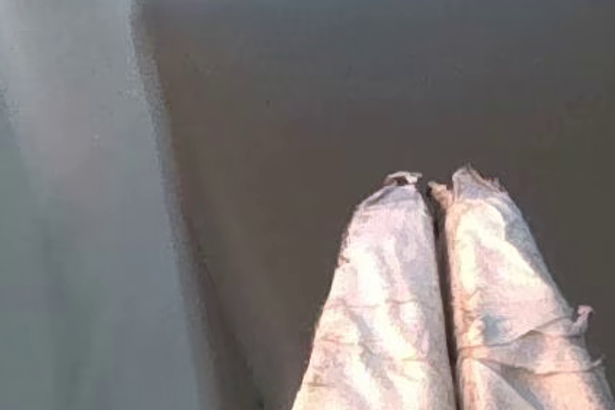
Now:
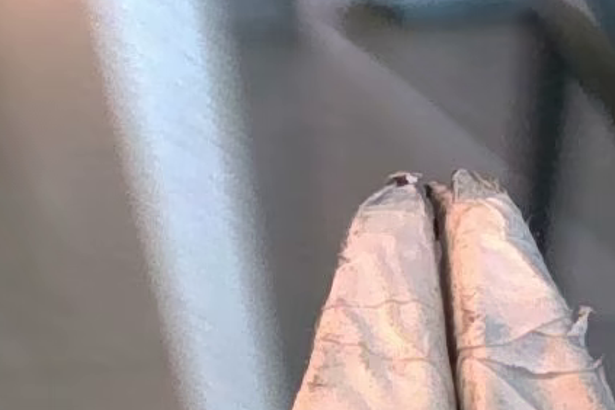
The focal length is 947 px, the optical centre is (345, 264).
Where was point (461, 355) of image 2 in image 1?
on the gripper
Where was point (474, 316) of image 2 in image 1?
on the gripper
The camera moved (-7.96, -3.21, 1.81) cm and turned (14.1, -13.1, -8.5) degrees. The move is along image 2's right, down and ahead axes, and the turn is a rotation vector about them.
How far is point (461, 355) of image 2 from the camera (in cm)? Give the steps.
In image 1: it moves with the camera, so can't triangulate
Estimated depth ≈ 10.2 cm
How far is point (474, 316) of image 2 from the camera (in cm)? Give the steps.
In image 1: it moves with the camera, so can't triangulate
Estimated depth ≈ 10.5 cm
